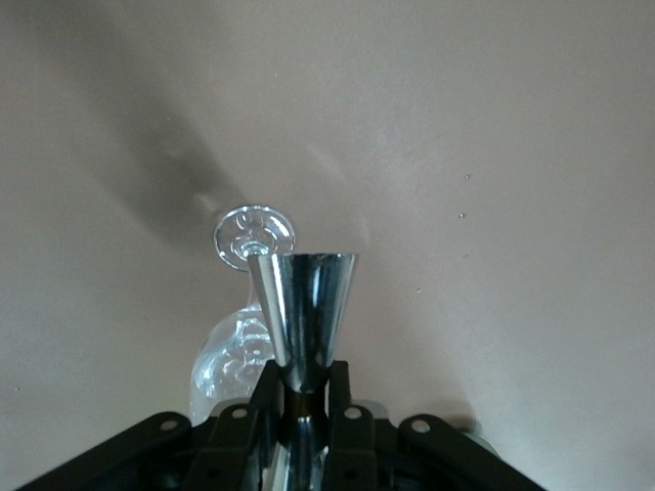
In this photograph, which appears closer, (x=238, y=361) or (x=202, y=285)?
(x=238, y=361)

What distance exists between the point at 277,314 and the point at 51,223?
0.269 meters

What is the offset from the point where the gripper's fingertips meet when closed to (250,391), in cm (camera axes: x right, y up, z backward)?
(-3.6, -1.8, -6.2)

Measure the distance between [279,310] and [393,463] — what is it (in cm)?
5.6

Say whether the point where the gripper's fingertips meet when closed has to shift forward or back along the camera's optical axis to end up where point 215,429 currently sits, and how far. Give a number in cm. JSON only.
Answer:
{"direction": "back", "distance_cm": 5.4}

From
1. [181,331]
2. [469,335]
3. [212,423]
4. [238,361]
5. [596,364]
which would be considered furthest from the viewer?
[596,364]

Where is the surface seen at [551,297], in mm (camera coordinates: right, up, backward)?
(255, -55, -456)

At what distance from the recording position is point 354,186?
0.328 metres

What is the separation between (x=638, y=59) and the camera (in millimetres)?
299

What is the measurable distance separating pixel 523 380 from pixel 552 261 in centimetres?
22.8

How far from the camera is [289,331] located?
0.132 m

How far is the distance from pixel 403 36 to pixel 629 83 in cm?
19.2

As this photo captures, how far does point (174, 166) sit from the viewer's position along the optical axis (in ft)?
0.966

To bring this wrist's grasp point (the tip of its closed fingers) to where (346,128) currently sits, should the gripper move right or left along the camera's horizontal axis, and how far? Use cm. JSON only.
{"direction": "right", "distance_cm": 2.2}

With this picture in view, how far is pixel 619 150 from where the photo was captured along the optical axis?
0.347 metres

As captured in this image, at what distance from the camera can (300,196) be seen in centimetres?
32.7

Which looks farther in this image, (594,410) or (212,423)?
(594,410)

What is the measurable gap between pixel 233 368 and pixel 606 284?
44.4cm

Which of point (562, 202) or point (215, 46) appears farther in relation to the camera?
point (562, 202)

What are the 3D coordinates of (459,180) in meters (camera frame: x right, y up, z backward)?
(0.110, 0.060, -0.340)

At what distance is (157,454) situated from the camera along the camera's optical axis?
0.336ft

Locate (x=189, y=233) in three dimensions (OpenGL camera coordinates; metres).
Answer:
(-0.118, 0.014, -0.332)

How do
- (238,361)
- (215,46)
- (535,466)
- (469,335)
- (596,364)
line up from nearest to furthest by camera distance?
(238,361) < (215,46) < (469,335) < (596,364) < (535,466)

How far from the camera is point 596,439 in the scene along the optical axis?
73.2 cm

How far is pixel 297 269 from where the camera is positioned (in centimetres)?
12.5

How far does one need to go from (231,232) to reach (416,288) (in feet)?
0.647

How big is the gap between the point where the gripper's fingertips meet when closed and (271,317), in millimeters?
51
